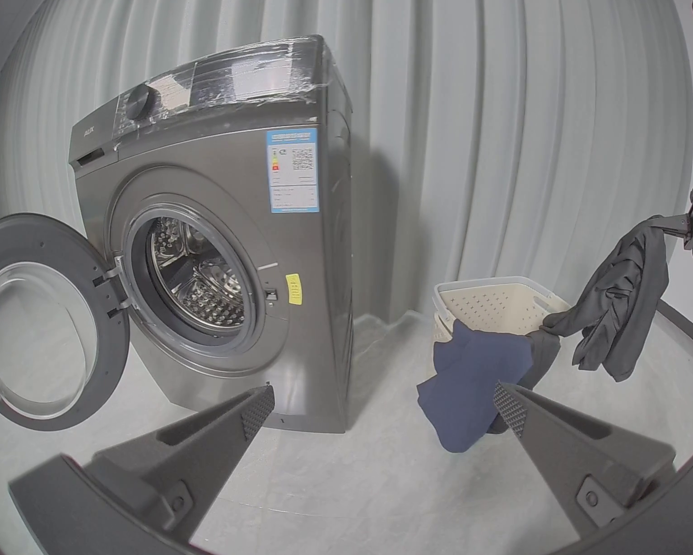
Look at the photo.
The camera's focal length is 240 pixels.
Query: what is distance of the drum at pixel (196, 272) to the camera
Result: 72.8 cm.
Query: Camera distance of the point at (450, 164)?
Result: 73.3 cm.
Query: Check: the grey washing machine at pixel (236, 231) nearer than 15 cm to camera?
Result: No.
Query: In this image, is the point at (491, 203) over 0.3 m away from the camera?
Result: Yes.
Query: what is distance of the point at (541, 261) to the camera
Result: 86.8 cm.
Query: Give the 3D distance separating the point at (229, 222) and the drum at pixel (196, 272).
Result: 50.5 cm.
